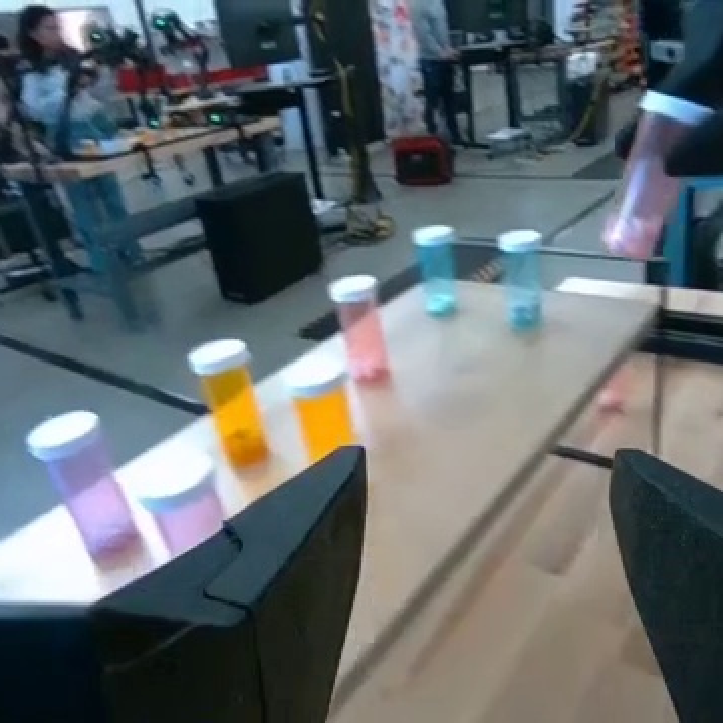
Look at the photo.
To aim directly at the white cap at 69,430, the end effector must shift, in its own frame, down.
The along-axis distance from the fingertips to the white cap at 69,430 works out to 14.4 cm.
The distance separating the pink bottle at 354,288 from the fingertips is 28.7 cm.
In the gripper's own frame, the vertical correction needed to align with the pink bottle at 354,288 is 3.2 cm down.
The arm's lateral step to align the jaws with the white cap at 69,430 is 16.4 cm to the left.
